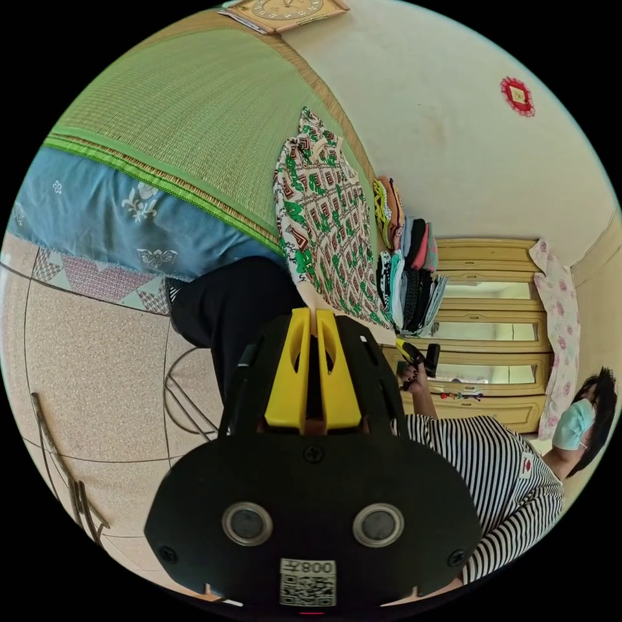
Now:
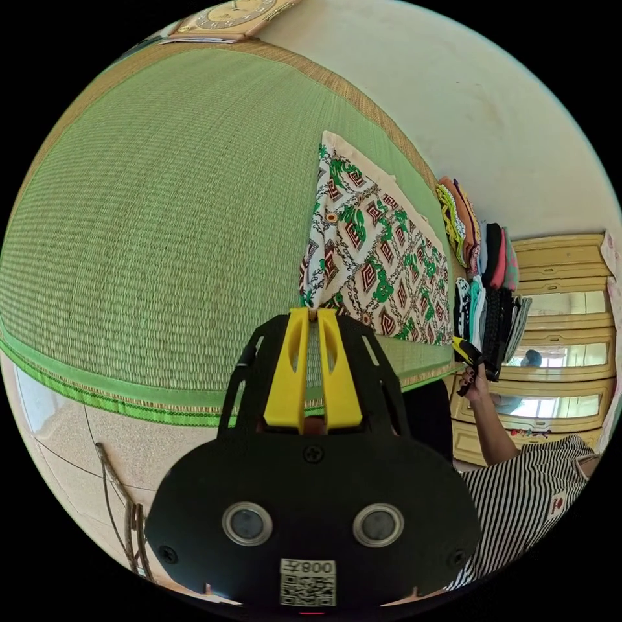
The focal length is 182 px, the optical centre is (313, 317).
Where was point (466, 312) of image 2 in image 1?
[387, 275]
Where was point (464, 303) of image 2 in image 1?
[386, 268]
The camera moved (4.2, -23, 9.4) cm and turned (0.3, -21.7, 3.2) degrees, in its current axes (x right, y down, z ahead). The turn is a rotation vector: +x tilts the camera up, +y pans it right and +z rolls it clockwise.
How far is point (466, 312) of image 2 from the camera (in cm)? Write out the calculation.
In image 1: (387, 275)
Lens distortion: too large to triangulate
Depth ≈ 61.7 cm
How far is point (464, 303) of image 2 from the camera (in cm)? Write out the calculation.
In image 1: (386, 268)
Lens distortion: too large to triangulate
Depth ≈ 62.4 cm
